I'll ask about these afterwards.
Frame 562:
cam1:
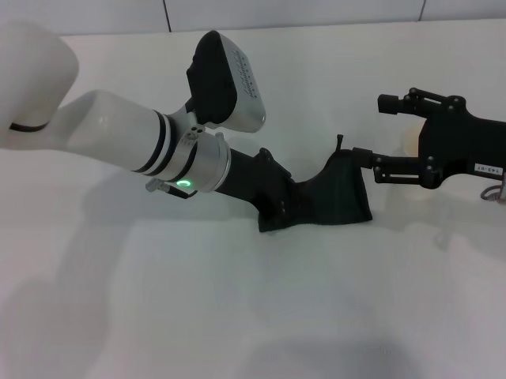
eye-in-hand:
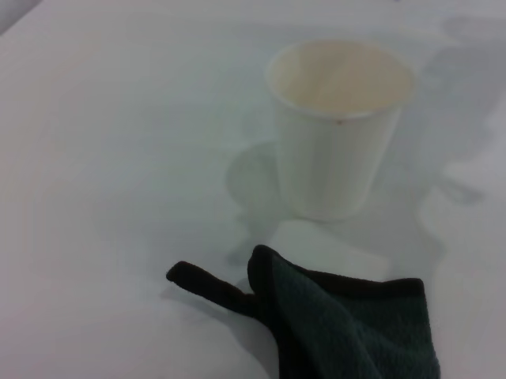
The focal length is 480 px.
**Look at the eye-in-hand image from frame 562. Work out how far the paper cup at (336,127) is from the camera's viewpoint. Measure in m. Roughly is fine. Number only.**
0.22

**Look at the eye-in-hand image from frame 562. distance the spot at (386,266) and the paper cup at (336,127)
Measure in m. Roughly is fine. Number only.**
0.09

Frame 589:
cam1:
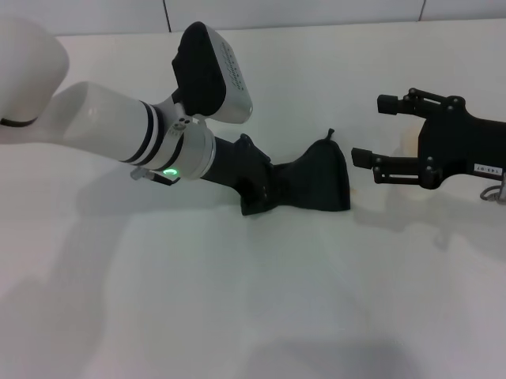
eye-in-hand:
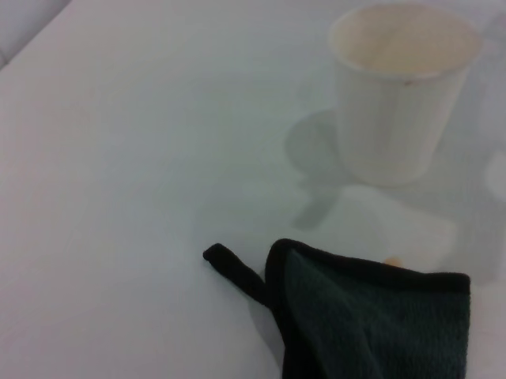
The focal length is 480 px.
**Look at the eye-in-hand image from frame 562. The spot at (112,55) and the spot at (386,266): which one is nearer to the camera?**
spot at (386,266)

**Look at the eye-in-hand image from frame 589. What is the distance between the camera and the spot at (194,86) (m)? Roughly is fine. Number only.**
0.37

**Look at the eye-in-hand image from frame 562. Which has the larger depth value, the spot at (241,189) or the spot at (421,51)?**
spot at (421,51)

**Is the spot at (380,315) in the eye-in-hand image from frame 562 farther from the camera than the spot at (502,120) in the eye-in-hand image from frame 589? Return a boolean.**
False

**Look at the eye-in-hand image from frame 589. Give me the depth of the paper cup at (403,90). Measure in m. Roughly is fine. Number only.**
0.22

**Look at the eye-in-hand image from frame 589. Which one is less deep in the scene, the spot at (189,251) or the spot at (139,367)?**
spot at (139,367)

